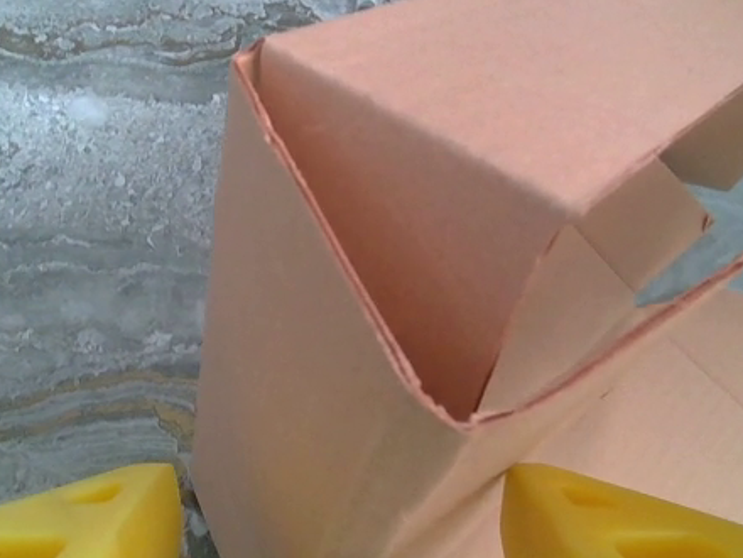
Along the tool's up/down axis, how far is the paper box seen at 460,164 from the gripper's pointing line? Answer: Up 0.05 m
